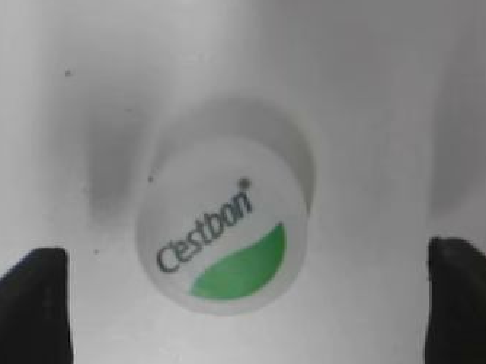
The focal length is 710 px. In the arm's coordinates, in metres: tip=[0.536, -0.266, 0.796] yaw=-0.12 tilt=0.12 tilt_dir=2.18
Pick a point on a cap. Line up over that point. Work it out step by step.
Cap: at (224, 224)
Going straight down, the gripper lands at: (248, 300)
Offset right in the image ~ -0.005 m
Offset up in the image ~ 0.014 m
Image right, in the arm's axes = (cos(yaw), sin(yaw)) = (cos(-0.12), sin(-0.12)) = (0.993, -0.120)
Image up, in the arm's axes = (-sin(yaw), cos(yaw)) = (0.120, 0.993)
Move = offset right * image right + offset up * image up = -0.005 * (0.993, -0.120) + 0.014 * (0.120, 0.993) = (-0.003, 0.015) m
New position = tip + move = (0.536, -0.266) + (-0.003, 0.015) = (0.533, -0.251) m
Length of the move = sqrt((-0.003)**2 + 0.015**2) = 0.015 m
Already lined up (within 0.02 m)? 0.015 < 0.02, so yes
